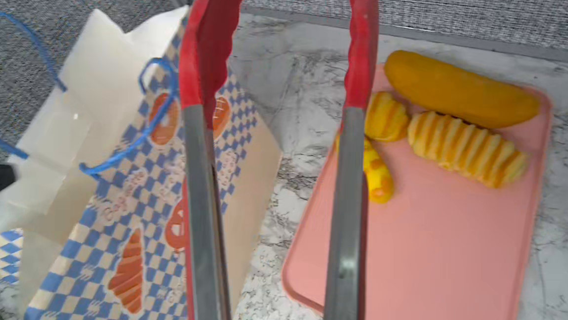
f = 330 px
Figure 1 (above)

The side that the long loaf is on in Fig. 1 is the right.
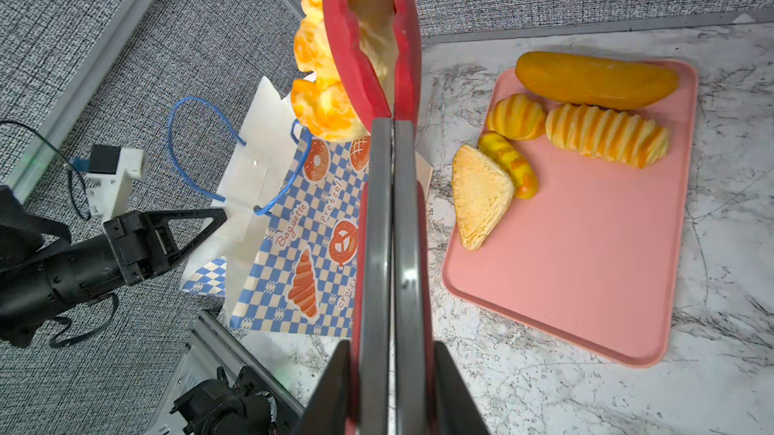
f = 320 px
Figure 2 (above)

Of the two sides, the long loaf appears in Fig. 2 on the right.
